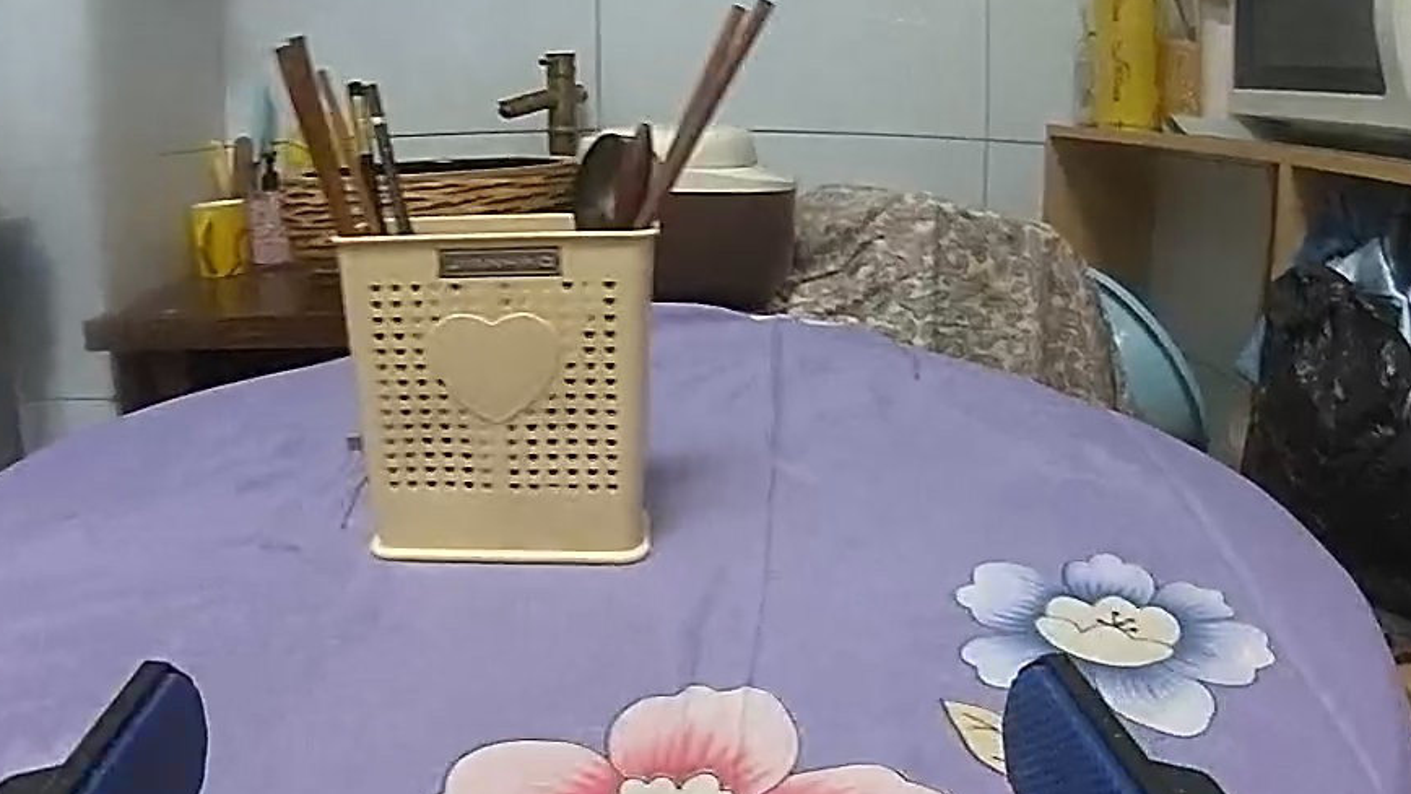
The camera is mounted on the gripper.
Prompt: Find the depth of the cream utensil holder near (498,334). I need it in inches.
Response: 17.0 inches

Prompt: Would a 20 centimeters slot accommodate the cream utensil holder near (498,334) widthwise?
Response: yep

